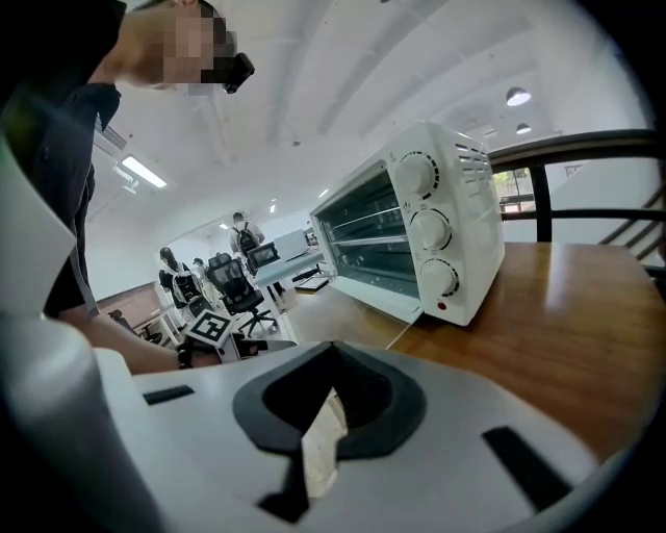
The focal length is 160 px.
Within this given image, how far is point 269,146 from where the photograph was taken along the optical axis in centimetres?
322.0

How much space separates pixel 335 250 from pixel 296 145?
141.45 inches

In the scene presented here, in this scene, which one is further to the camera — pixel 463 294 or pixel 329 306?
pixel 329 306

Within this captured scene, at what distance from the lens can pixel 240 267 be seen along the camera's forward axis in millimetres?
2177

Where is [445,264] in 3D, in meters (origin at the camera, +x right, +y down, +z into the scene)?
(0.131, 0.001, 0.158)

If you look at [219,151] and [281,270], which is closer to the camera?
[281,270]

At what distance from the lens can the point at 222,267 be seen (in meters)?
1.99

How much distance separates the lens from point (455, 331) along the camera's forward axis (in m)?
0.18

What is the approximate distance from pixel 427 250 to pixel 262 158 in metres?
4.42

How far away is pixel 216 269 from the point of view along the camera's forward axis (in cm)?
192.8

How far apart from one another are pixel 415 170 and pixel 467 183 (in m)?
0.06

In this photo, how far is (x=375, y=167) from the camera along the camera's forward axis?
189 mm

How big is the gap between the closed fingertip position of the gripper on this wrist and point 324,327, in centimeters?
24.3

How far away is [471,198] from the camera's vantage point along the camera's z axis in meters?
0.14

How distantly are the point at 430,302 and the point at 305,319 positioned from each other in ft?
0.99

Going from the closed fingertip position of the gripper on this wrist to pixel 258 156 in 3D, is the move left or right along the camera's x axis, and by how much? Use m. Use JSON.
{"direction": "left", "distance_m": 1.799}

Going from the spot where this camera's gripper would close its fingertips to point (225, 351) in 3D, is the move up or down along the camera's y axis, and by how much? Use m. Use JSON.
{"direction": "down", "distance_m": 0.077}

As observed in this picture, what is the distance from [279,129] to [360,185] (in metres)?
3.96

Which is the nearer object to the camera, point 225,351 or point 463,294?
point 463,294

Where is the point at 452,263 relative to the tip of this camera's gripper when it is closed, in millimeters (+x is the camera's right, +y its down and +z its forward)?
(142, -53, 45)

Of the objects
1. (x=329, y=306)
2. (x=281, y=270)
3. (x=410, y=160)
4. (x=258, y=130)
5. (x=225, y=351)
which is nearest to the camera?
(x=410, y=160)

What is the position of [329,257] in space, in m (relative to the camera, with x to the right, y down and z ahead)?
(-0.009, -0.019, 0.494)

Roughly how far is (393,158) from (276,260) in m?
1.83

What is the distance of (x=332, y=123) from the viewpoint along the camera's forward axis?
3.10m

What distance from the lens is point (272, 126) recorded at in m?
2.55

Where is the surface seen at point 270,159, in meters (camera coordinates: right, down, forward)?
(-1.544, -2.586, 3.343)

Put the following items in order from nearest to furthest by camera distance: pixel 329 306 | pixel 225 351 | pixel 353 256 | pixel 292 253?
pixel 225 351
pixel 329 306
pixel 353 256
pixel 292 253
